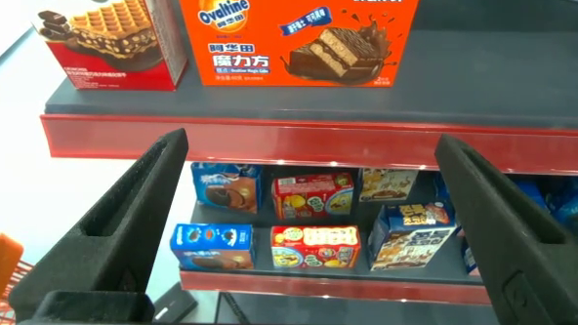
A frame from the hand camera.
- relative depth the spot at (324,51) wrt the spot at (488,244): 16.1 cm.
- direct distance the spot at (318,206)–the orange box near (301,30): 38.4 cm.
- closer to camera (the spot at (318,206) vs the orange box near (301,30)): The orange box near (301,30).
- the spot at (378,9) camera depth: 22.9 cm.
- measured depth of the spot at (259,7): 23.0 cm.
- camera depth of the spot at (528,296): 7.8 cm.
- the spot at (576,307) depth (from camera): 6.6 cm.
